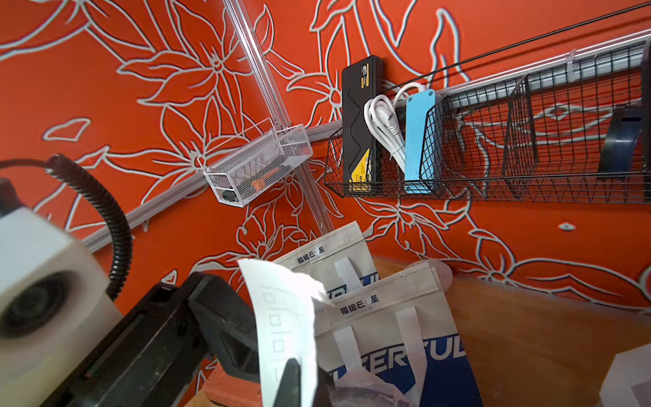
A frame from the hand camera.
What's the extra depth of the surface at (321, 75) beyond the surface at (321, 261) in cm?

19.0cm

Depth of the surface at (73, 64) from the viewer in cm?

53.6cm

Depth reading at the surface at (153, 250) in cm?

63.9cm

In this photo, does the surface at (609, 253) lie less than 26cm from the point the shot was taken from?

no

